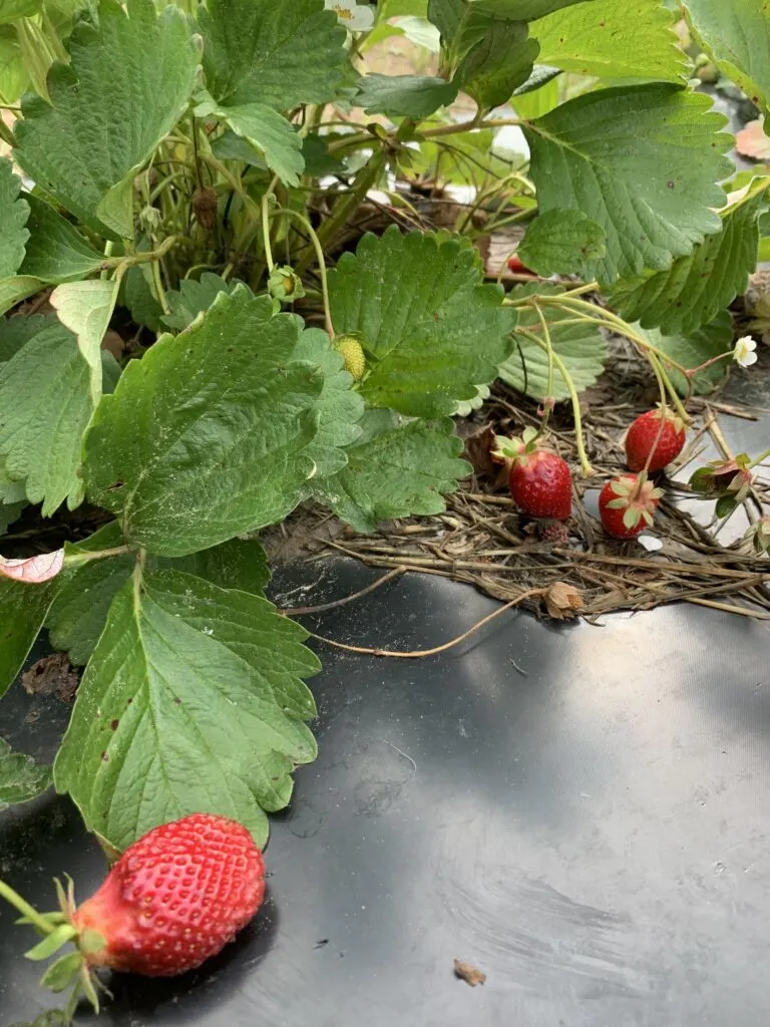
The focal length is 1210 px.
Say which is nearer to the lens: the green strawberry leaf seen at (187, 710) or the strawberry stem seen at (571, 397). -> The green strawberry leaf
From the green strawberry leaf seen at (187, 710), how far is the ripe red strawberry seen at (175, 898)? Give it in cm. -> 4.9 centimeters
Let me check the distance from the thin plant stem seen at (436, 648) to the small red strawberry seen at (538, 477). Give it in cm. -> 6.9 centimeters
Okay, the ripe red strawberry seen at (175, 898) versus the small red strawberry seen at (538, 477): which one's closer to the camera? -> The ripe red strawberry
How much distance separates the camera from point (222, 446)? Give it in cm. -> 30.8 centimeters
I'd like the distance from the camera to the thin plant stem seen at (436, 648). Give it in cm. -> 34.6 centimeters
